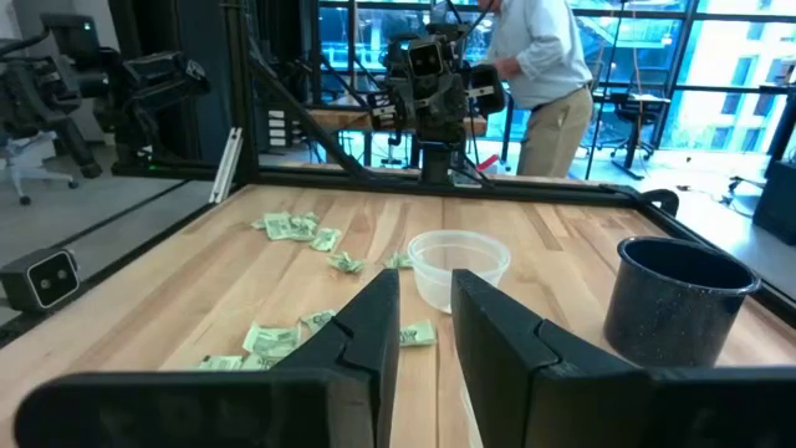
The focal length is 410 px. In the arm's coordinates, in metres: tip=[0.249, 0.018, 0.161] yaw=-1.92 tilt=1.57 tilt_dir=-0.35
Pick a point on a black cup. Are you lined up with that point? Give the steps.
Black cup: at (684, 286)
Spot straight below the gripper: below the image
Offset right in the image ≈ 0.206 m
Offset up in the image ≈ 0.171 m
Image right, in the arm's axes = (cos(yaw), sin(yaw)) = (cos(-1.92), sin(-1.92)) = (-0.342, -0.940)
Image up, in the arm's axes = (-sin(yaw), cos(yaw)) = (0.940, -0.342)
Move = offset right × image right + offset up × image up = 0.206 × (-0.342, -0.940) + 0.171 × (0.940, -0.342) = (0.090, -0.252) m
Goal = tip + move = (0.249, 0.018) + (0.090, -0.252) = (0.339, -0.234) m
Length of the move = √(0.090² + (-0.252)²) = 0.268 m
Lined up (within 0.02 m)? 0.268 ≥ 0.02, so no
